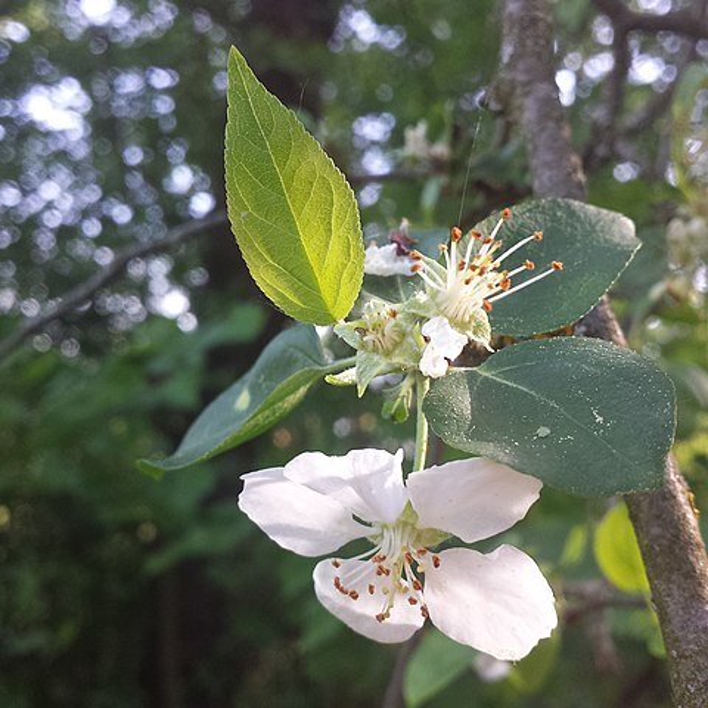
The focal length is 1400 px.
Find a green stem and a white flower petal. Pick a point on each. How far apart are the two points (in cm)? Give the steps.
Green stem: pixel (421, 424), depth ≈ 17.9 cm
White flower petal: pixel (471, 497), depth ≈ 17.2 cm
Offset in the image plane ≈ 1.0 cm
Depth offset = 17.9 − 17.2 = 0.7 cm
Total distance = √(offset in the image plane² + depth offset²) = √(1.0² + 0.7²) = 1.2 cm
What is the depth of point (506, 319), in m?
0.195
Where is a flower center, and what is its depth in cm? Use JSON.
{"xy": [475, 273], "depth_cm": 19.2}
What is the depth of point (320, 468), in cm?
17.5
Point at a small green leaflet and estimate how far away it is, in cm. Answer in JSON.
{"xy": [288, 207], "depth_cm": 17.6}
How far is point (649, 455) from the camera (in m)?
0.162
